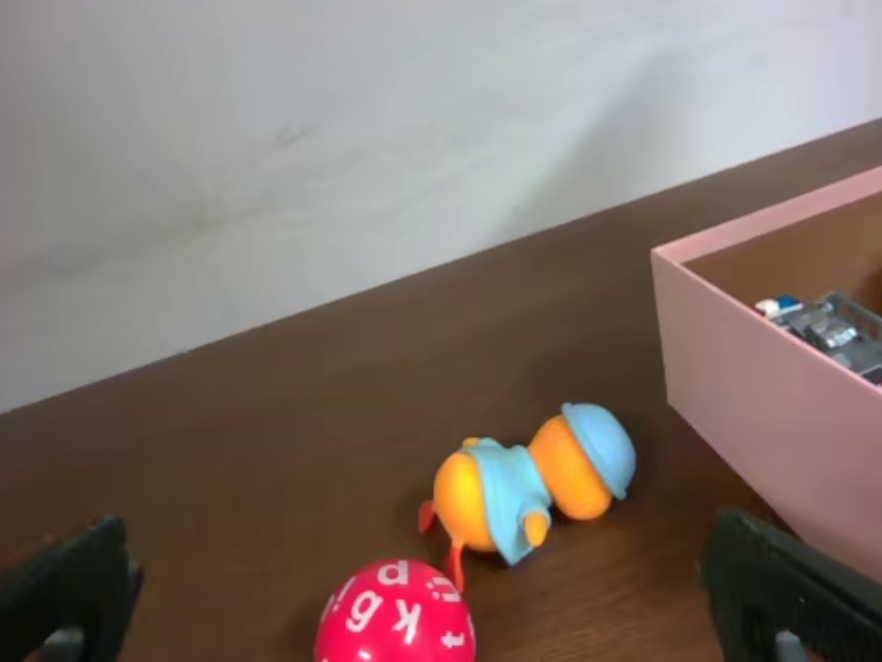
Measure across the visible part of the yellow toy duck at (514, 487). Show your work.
True size ~ 10.0 cm
Edges: (444, 527), (622, 428)
Size in the image = sqrt((622 - 444)**2 + (527 - 428)**2) = 204 px
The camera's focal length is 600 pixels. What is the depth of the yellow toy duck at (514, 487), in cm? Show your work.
Distance = focal length * true size / size in the image = 600 * 10.0 / 204 = 29.4 cm
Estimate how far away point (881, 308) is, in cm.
34.7
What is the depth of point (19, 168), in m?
0.540
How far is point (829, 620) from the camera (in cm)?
6.6
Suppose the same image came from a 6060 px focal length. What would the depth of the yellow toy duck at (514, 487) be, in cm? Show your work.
Distance = focal length * true size / size in the image = 6060 * 10.0 / 204 = 297.1 cm
